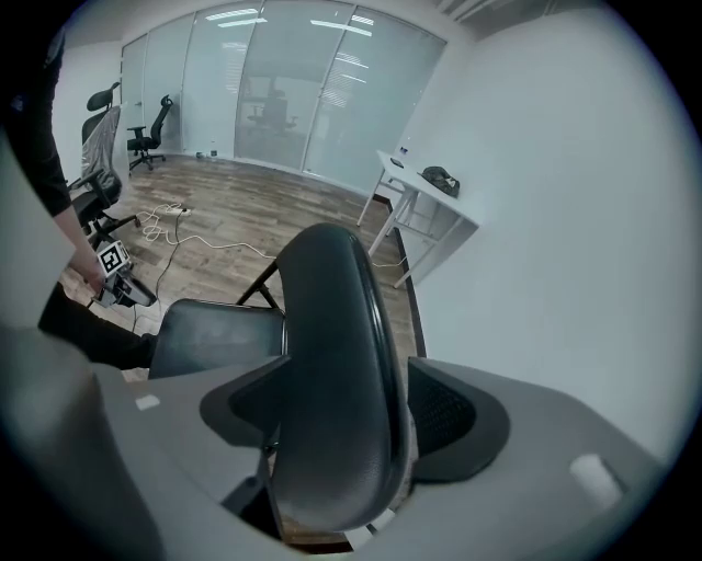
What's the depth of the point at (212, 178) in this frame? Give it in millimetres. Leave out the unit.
1606
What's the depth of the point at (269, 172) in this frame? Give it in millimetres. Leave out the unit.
2039
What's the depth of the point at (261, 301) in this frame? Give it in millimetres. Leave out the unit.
929
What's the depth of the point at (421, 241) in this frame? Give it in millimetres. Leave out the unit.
1378
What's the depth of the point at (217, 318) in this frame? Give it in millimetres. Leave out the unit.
429
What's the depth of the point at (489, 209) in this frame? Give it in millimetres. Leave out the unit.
750
